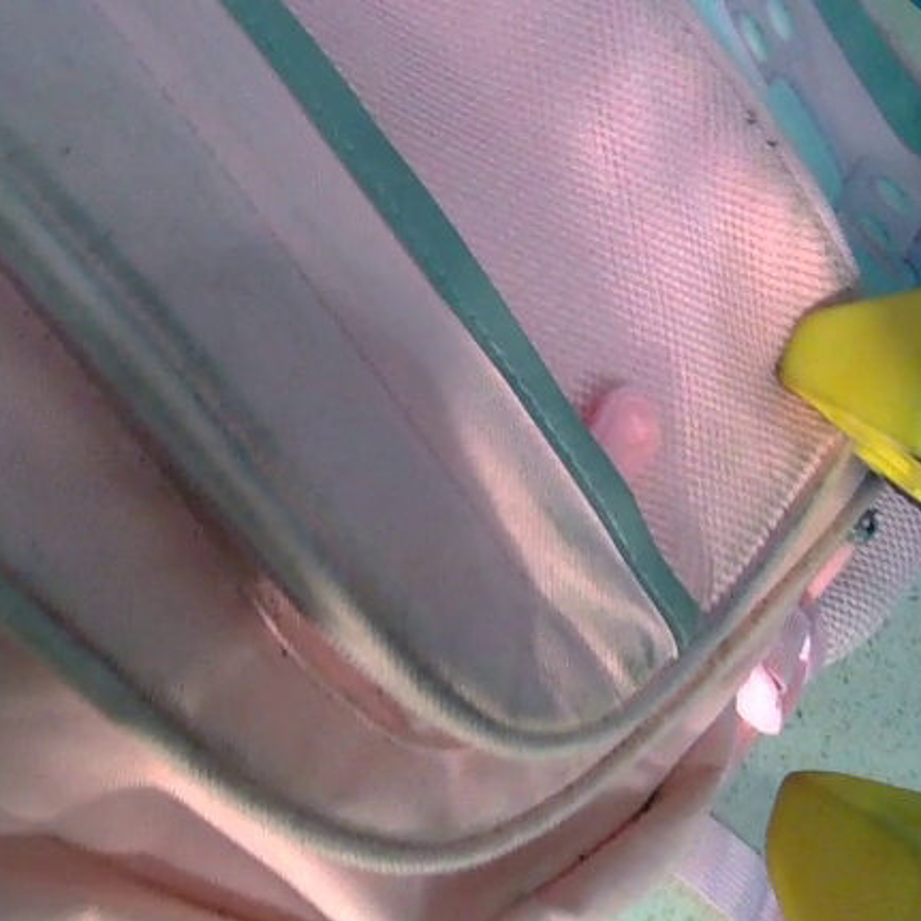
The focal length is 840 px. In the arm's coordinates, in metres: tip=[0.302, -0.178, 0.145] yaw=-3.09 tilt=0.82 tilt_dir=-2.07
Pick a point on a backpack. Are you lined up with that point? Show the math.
Backpack: pixel (293, 738)
Spot straight below the gripper: (262, 791)
Error right in the picture ≈ 0.004 m
Error up in the picture ≈ 0.007 m
Picture right, in the arm's axes = (cos(yaw), sin(yaw)) = (cos(-3.09), sin(-3.09)) = (-0.999, -0.052)
Picture up, in the arm's axes = (-sin(yaw), cos(yaw)) = (0.052, -0.999)
Move = error right × picture right + error up × picture up = 0.004 × (-0.999, -0.052) + 0.007 × (0.052, -0.999) = (-0.004, -0.007) m
New position = tip + move = (0.302, -0.178) + (-0.004, -0.007) = (0.298, -0.185) m
Distance to move = √((-0.004)² + (-0.007)²) = 0.008 m
Lined up (within 0.02 m)? 0.008 < 0.02, so yes
